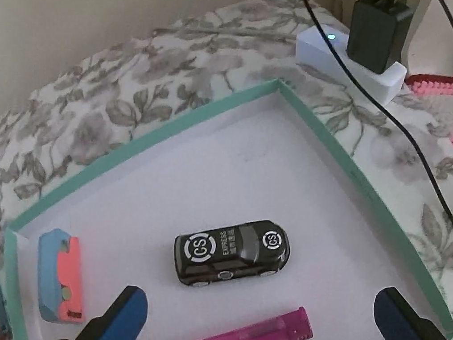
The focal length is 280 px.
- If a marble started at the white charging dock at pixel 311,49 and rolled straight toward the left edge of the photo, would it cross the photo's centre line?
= yes
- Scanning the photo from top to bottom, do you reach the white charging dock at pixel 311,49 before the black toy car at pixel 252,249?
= yes
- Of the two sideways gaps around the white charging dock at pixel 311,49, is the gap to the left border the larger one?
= yes
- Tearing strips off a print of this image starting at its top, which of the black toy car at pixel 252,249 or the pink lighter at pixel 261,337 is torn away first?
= the black toy car
